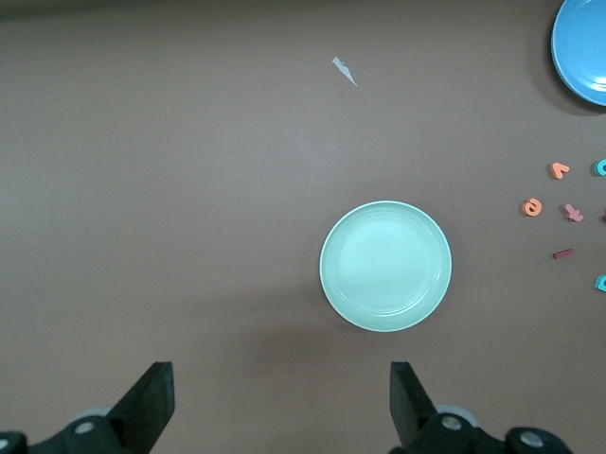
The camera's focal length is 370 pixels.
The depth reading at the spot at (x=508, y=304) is 22.6 inches.
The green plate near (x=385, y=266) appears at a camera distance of 22.3 inches.
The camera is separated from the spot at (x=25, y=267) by 22.5 inches.
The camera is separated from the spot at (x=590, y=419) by 23.0 inches.
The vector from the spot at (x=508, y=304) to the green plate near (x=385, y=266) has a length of 8.1 inches.
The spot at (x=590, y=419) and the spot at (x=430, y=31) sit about 26.0 inches from each other.
